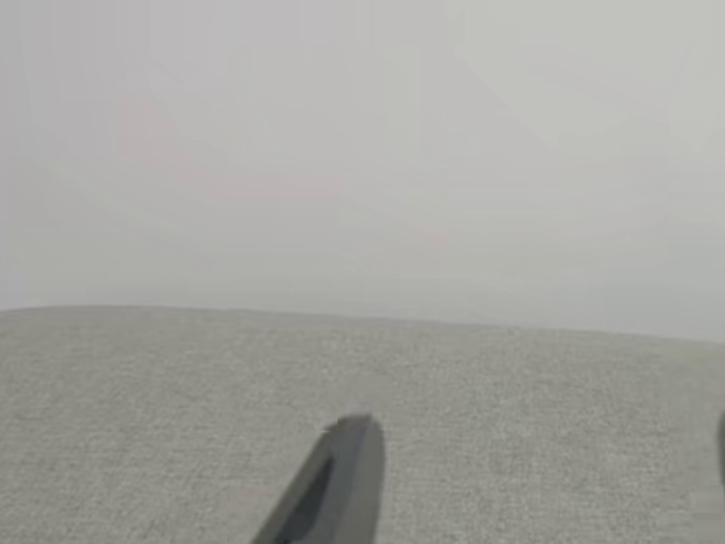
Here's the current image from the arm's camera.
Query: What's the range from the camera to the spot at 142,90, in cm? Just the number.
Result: 59
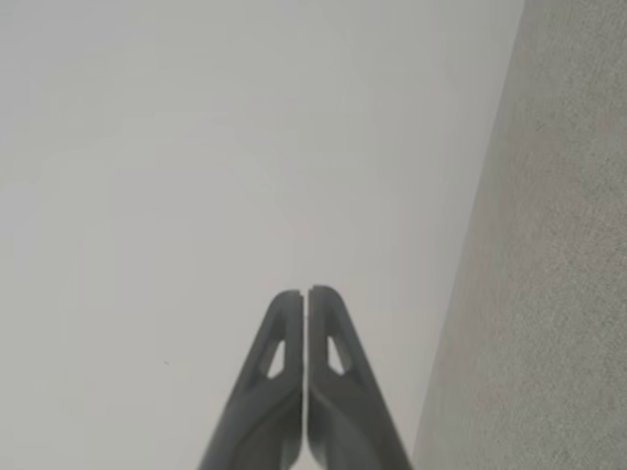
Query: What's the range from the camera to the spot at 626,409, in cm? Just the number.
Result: 22
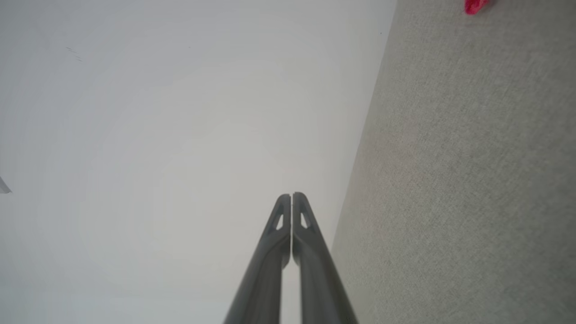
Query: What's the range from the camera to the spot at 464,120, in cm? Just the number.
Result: 17
